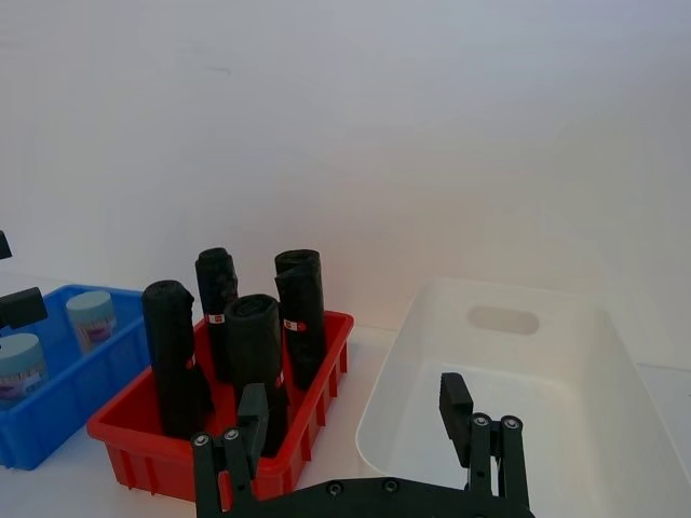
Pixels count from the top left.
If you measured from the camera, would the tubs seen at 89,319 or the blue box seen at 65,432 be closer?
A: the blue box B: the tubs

A: the blue box

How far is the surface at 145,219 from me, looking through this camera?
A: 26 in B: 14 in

A: 26 in

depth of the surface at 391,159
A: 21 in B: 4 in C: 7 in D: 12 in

A: 21 in

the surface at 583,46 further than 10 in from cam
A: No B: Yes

B: Yes

